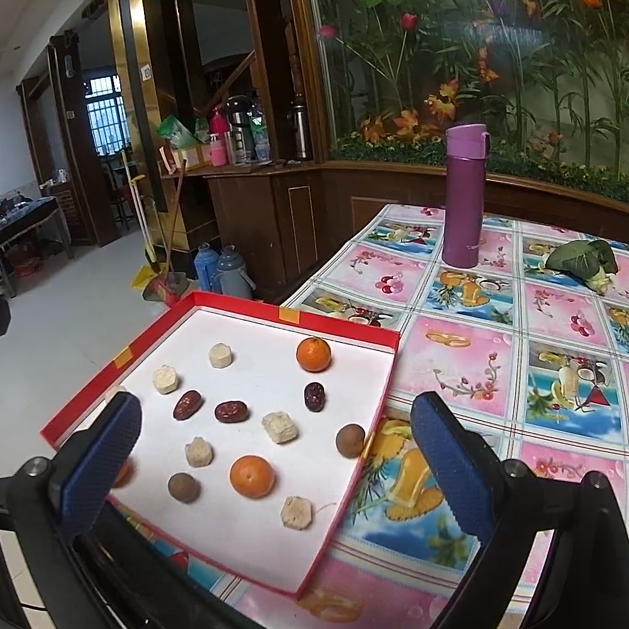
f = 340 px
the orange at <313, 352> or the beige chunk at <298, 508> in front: beige chunk
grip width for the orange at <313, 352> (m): 0.03
